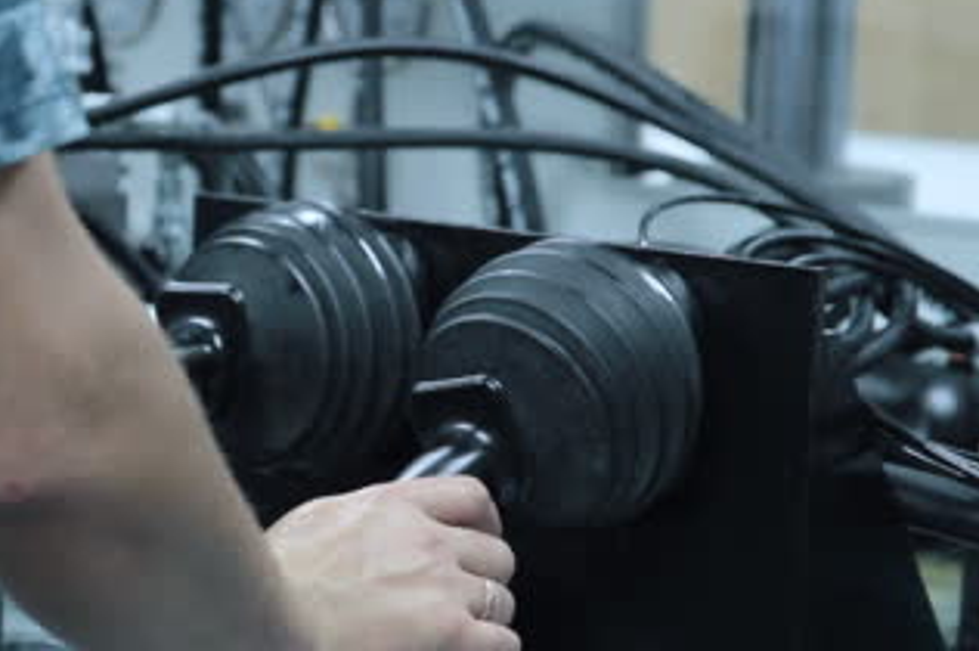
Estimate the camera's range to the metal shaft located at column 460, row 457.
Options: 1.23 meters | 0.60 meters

1.23 meters

